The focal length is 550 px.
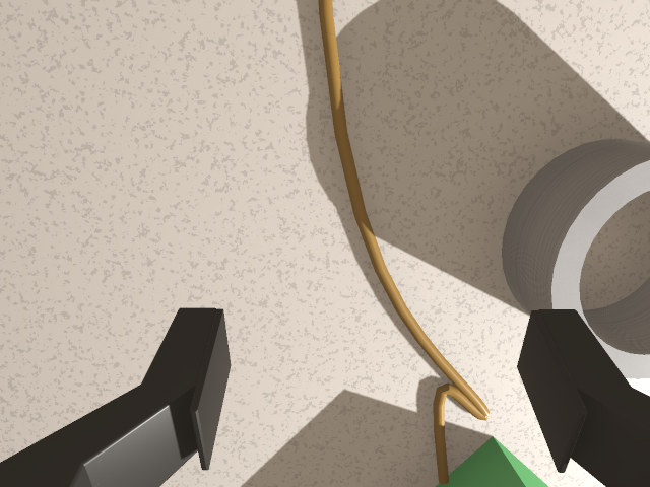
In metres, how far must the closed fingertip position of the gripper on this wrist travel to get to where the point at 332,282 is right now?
0.142

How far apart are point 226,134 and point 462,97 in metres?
0.106

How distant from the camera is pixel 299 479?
0.294 metres

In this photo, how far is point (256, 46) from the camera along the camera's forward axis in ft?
0.749

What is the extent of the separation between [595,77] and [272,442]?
0.237m

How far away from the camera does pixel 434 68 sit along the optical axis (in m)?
0.240

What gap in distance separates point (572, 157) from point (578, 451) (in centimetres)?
17.7

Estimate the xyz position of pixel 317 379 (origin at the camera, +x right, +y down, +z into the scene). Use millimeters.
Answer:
(-4, 69, 278)

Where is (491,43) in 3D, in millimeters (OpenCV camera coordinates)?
(73, -88, 239)

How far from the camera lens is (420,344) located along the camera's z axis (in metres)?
0.273

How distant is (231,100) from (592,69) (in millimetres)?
163

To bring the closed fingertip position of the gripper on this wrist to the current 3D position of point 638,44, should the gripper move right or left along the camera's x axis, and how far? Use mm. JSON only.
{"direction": "right", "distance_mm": 130}

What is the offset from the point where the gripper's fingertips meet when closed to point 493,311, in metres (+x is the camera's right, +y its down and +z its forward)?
(0.074, 0.014, 0.157)

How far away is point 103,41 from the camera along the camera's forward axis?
0.725 feet

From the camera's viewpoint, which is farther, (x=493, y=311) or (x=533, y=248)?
(x=493, y=311)

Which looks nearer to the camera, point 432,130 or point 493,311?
point 432,130

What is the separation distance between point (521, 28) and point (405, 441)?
0.213 meters

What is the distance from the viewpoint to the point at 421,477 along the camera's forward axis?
11.95 inches

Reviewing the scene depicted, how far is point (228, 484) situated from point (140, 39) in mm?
222

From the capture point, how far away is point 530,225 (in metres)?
0.244

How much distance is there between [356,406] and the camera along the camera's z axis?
28.5 cm

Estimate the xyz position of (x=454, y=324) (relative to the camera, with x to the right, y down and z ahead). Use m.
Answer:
(0.066, 0.041, 0.278)

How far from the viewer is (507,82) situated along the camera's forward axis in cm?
24.5
